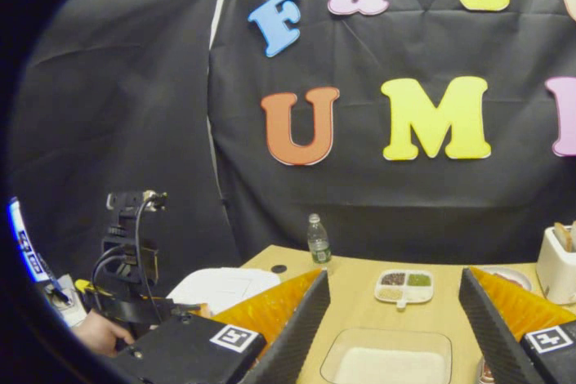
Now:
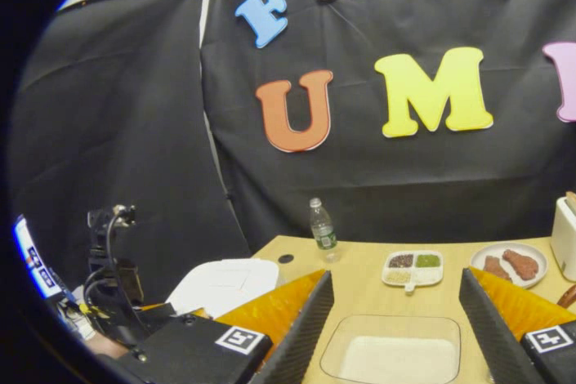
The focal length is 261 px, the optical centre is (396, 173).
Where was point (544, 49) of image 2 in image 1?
[547, 83]
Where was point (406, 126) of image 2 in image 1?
[406, 150]
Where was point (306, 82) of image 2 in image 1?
[313, 97]
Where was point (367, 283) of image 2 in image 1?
[360, 298]
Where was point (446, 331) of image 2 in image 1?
[436, 345]
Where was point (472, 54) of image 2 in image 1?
[477, 84]
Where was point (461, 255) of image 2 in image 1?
[450, 276]
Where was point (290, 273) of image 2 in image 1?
[286, 276]
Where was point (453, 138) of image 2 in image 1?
[450, 165]
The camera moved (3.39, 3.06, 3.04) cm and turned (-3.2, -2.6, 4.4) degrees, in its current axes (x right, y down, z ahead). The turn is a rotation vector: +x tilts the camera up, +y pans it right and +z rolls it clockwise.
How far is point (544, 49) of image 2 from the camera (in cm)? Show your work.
Same point in image 1: (547, 83)
Lens distortion: too large to triangulate
Depth by eye ≈ 65.1 cm
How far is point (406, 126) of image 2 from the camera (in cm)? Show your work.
Same point in image 1: (406, 150)
Lens distortion: too large to triangulate
Depth by eye ≈ 81.3 cm
